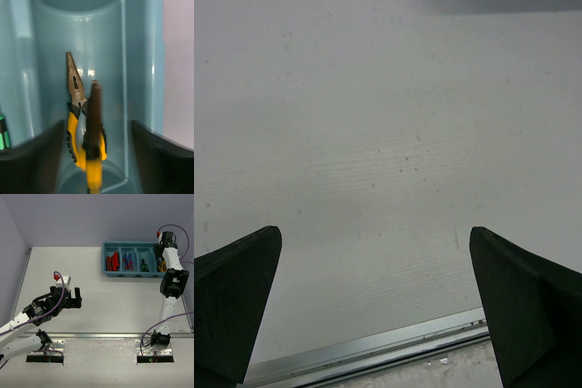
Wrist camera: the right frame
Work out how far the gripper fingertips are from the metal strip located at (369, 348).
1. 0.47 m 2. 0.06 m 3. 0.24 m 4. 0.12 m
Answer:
3
